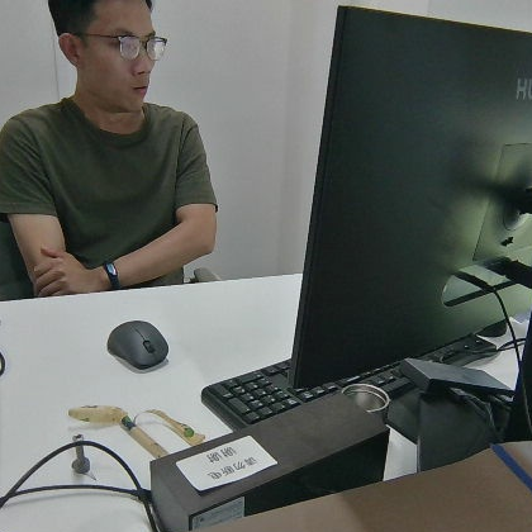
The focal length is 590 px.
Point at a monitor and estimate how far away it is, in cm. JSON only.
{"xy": [450, 119], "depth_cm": 49.5}
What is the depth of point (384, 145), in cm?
46.1
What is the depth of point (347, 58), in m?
0.41
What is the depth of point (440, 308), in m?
0.60
